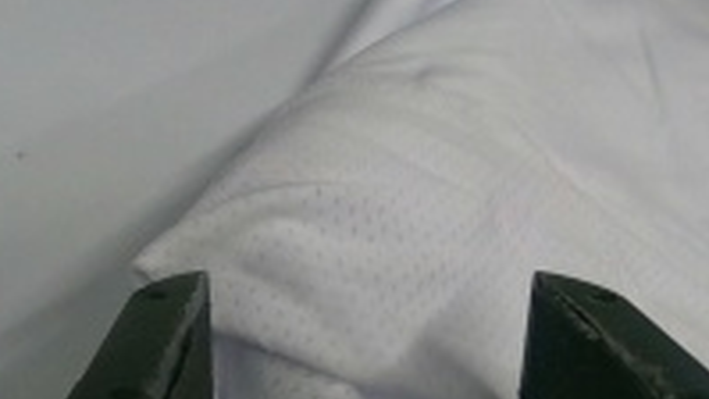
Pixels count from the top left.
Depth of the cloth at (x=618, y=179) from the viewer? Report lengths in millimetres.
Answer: Roughly 191 millimetres.
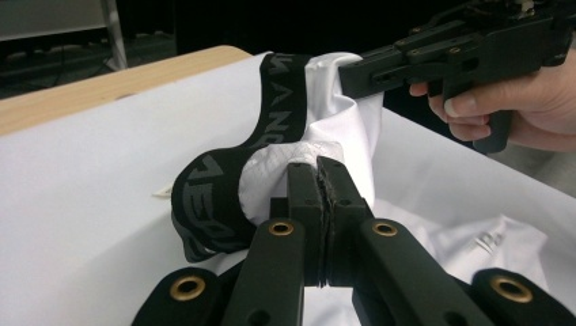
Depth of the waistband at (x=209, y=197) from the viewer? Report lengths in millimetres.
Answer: Roughly 150 millimetres.
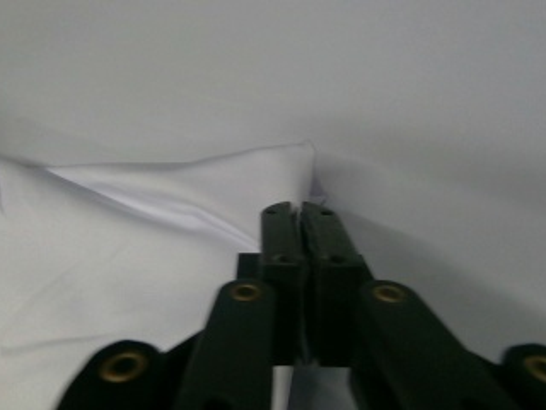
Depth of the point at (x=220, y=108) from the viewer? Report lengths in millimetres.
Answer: Roughly 176 millimetres.
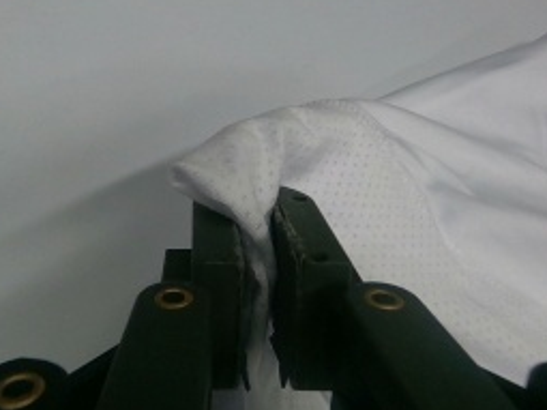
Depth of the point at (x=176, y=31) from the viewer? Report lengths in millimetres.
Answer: Roughly 171 millimetres.
